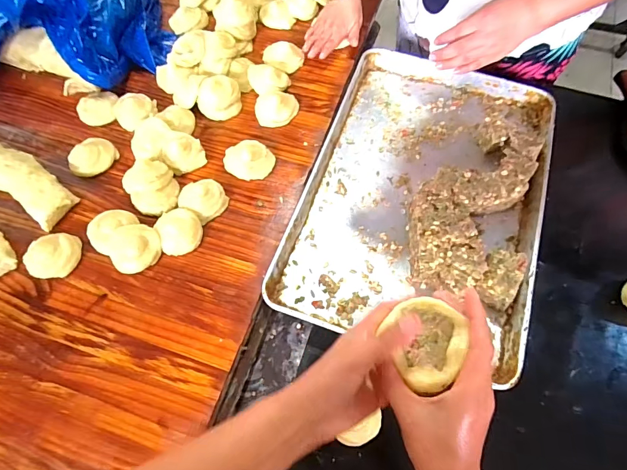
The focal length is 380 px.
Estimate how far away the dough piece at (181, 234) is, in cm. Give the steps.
Opposite edges: (172, 209), (187, 253)
Real span ≈ 7.8 cm
Span in the image = √((187 - 172)² + (253 - 209)²) = 46 px
Distance from the camera = focal length · real span / span in the image = 380 · 7.8 / 46 = 64.4 cm
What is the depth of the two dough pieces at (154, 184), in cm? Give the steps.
Opposite edges: (122, 185), (179, 186)
Real span ≈ 10.0 cm
Span in the image = √((179 - 122)² + (186 - 185)²) = 57 px
Distance from the camera = focal length · real span / span in the image = 380 · 10.0 / 57 = 66.7 cm
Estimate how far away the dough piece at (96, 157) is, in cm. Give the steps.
Opposite edges: (67, 156), (119, 156)
Real span ≈ 9.9 cm
Span in the image = 119 - 67 = 52 px
Distance from the camera = focal length · real span / span in the image = 380 · 9.9 / 52 = 72.3 cm
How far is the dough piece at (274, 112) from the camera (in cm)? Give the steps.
Opposite edges: (254, 109), (299, 109)
Real span ≈ 8.9 cm
Span in the image = 299 - 254 = 45 px
Distance from the camera = focal length · real span / span in the image = 380 · 8.9 / 45 = 75.2 cm
